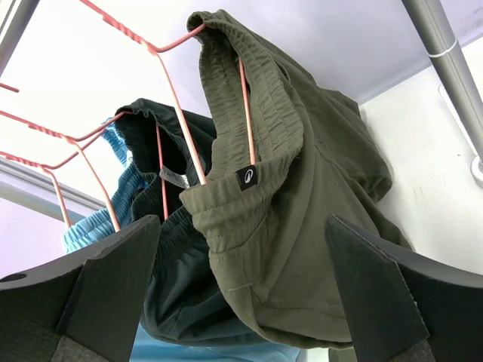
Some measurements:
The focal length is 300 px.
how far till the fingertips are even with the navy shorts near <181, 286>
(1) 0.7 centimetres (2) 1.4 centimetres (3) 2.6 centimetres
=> (3) 2.6 centimetres
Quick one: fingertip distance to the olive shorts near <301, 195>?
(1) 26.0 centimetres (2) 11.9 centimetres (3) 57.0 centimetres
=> (2) 11.9 centimetres
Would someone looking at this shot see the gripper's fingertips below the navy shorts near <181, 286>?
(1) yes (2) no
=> (2) no
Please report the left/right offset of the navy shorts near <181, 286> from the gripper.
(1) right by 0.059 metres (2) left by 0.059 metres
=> (2) left by 0.059 metres
